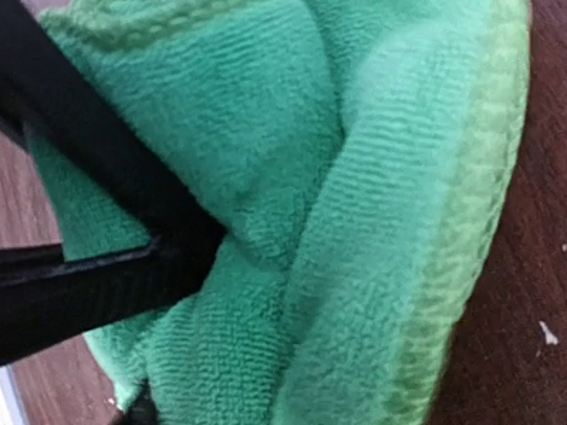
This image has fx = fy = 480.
Laterally, the green towel @ x=327, y=80 lies away from the gripper tips by 14 millimeters to the right.
The depth of the green towel @ x=327, y=80 is 97 millimeters.
